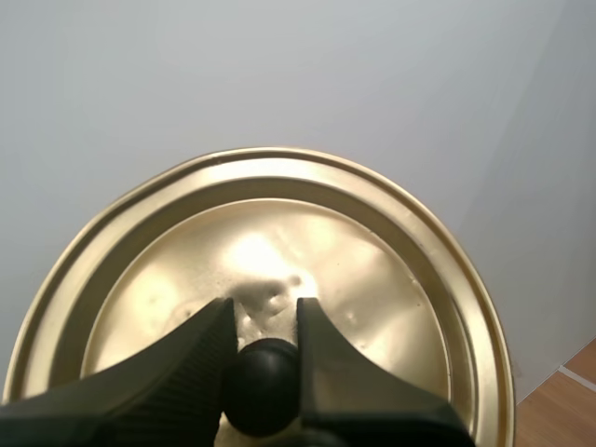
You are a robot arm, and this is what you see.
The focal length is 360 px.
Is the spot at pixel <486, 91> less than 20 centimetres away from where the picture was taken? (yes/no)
No.
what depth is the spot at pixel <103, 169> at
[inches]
12.0 inches.
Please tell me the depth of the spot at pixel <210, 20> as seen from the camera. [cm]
31.5 centimetres.
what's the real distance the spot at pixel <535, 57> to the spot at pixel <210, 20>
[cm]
40.1 centimetres.
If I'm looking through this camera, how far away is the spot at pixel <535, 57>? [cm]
45.4 centimetres.
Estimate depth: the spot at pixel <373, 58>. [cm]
37.6 centimetres.
